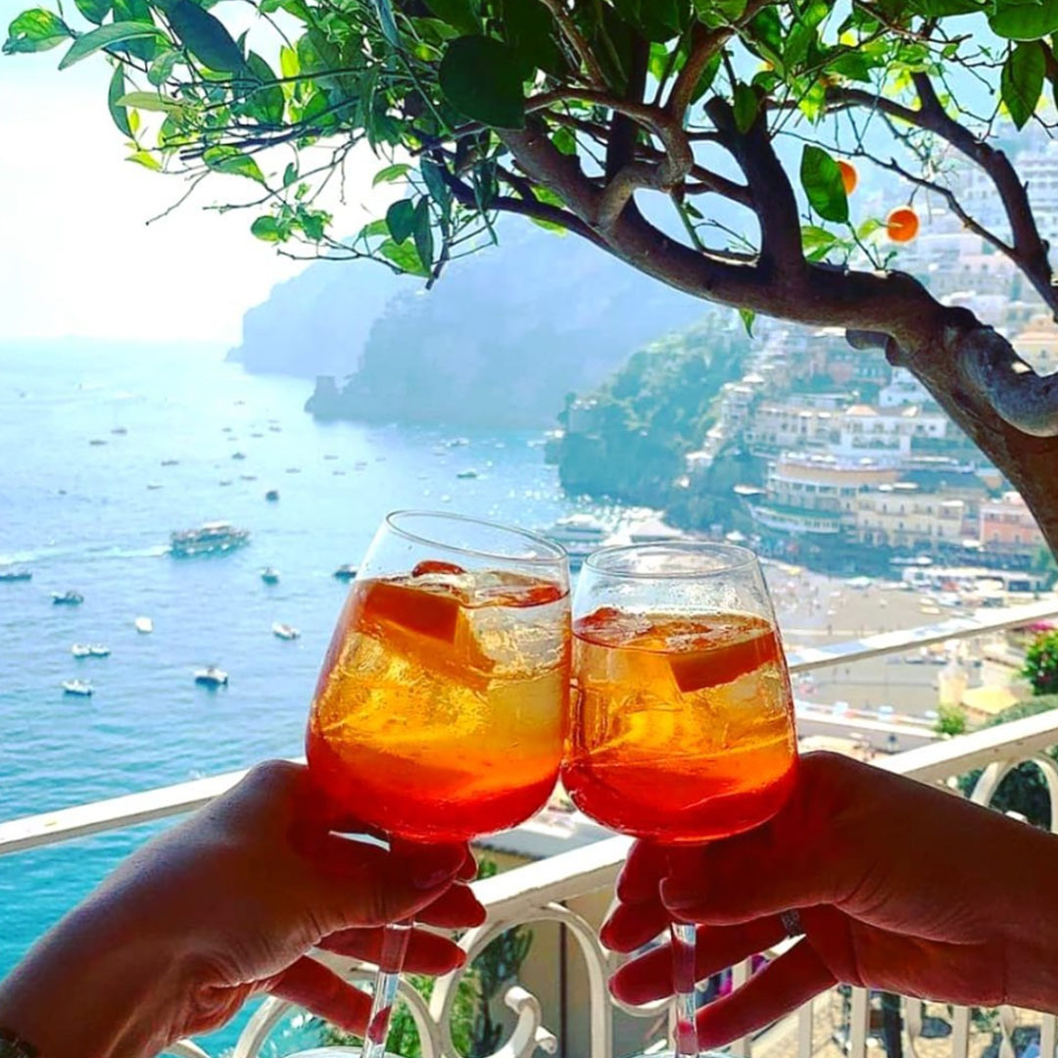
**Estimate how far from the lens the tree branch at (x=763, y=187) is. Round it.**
214 cm

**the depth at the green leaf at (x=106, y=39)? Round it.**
170 cm

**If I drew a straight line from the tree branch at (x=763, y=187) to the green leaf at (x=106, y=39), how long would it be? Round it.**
78 cm

